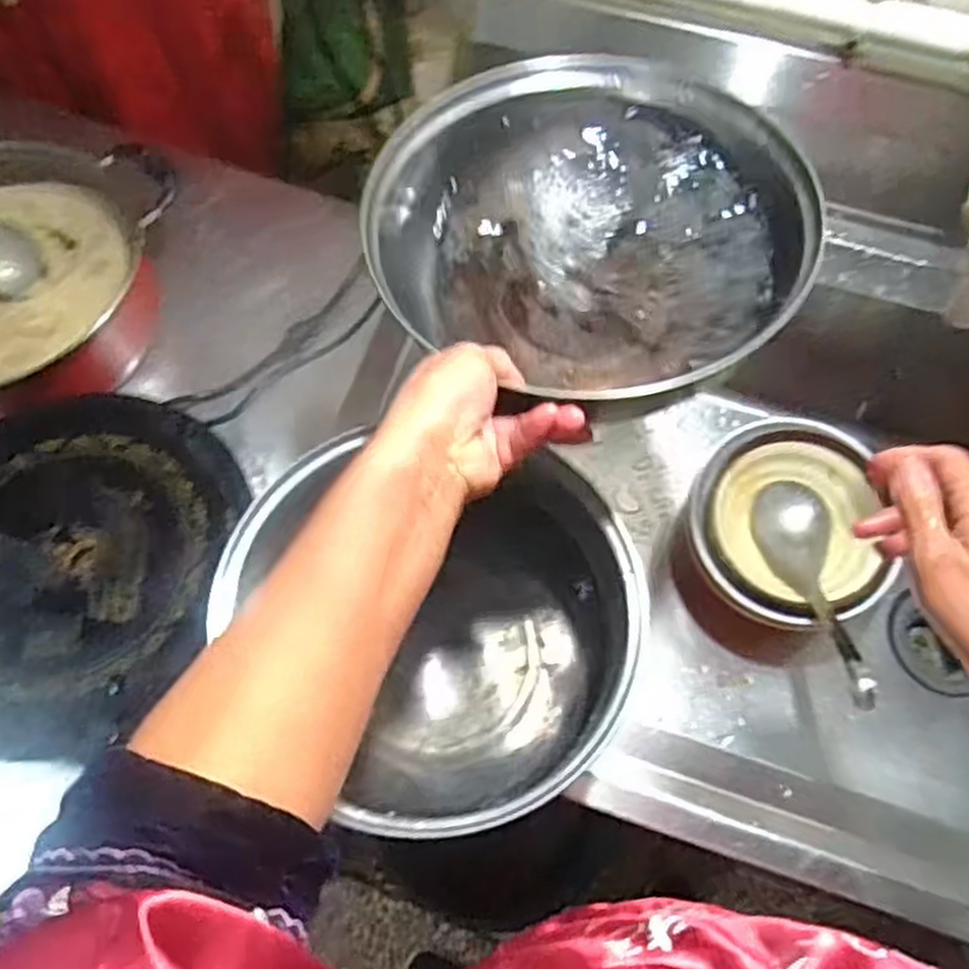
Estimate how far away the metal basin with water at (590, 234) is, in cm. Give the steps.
Opposite edges: (359, 231), (825, 231)
Actual span parallel to the image plane ≈ 30.6 cm
Span in pixels = 825 − 359 = 466 px
Focal length ≈ 810 px
Depth = focal length × actual span / span in pixels = 810 × 30.6 / 466 = 53.2 cm
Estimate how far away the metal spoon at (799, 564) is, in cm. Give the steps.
Opposite edges: (797, 482), (858, 708)
Actual span parallel to the image plane ≈ 20.4 cm
Span in pixels = √((858 − 797)² + (708 − 482)²) = 234 px
Depth = focal length × actual span / span in pixels = 810 × 20.4 / 234 = 70.6 cm
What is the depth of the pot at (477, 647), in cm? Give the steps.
Opposite edges: (206, 627), (646, 627)
Actual span parallel to the image plane ≈ 29.5 cm
Span in pixels = 646 − 206 = 440 px
Depth = focal length × actual span / span in pixels = 810 × 29.5 / 440 = 54.3 cm
